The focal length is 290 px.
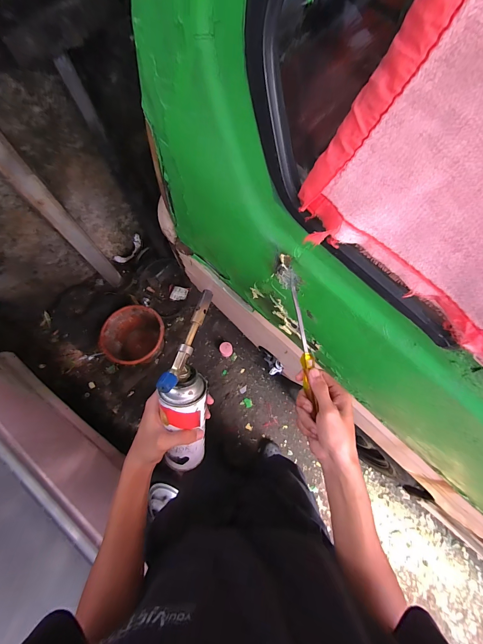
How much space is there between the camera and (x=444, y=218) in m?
0.246

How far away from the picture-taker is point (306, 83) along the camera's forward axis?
47.5 cm

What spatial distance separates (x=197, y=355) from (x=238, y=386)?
0.251m

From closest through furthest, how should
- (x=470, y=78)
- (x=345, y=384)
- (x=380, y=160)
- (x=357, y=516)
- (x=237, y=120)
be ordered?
(x=470, y=78), (x=380, y=160), (x=237, y=120), (x=357, y=516), (x=345, y=384)

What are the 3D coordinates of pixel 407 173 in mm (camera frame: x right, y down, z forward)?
(137, -123, 241)

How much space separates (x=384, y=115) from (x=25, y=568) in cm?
77.6

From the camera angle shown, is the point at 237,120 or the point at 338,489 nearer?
the point at 237,120

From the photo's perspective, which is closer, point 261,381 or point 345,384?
point 345,384

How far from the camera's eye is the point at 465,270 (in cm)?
26.0

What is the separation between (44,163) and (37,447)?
89.2cm

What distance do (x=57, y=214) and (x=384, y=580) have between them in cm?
127.5

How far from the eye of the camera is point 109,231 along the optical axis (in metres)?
1.346

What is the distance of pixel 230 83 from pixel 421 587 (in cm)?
177.8

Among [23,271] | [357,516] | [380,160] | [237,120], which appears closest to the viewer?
[380,160]

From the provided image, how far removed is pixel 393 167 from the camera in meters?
0.245

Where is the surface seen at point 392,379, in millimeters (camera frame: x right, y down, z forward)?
(243, 93, 471)

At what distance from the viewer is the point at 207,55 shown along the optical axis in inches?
11.36

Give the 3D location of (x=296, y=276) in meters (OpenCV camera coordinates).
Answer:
(0.084, -0.070, 0.445)

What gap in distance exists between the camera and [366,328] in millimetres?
415

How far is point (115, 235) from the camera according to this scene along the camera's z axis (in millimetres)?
1412

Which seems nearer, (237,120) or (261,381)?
(237,120)

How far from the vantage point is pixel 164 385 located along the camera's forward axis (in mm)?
339

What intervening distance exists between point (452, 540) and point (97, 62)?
2201mm
